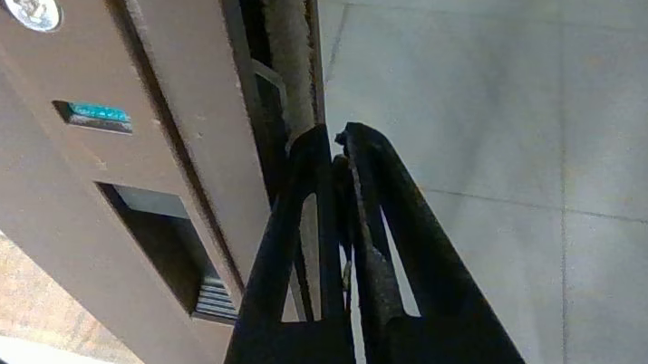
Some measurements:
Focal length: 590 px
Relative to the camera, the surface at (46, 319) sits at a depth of 1.26 m.
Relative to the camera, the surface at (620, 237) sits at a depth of 1.21 m.
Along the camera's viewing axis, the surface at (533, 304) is 1.17 m out.
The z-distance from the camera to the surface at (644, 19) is 1.47 m.
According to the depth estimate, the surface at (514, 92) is 1.41 m from the camera.
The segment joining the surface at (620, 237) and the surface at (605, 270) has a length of 0.08 m.
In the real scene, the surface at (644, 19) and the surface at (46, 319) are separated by 1.58 m, point to point.
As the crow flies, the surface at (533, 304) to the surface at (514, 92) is 0.51 m.
